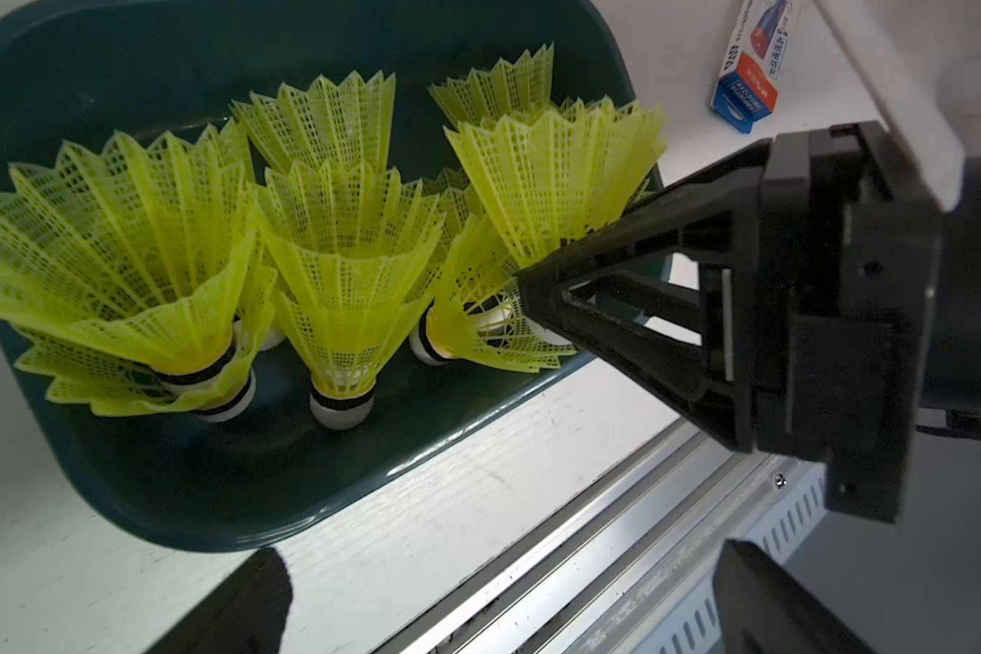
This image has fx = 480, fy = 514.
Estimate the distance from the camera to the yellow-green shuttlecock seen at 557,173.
Approximately 15.7 cm.
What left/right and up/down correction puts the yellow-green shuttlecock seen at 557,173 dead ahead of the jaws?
1.6 cm to the right and 5.0 cm up.
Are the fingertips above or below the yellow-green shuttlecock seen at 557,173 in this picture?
Below.
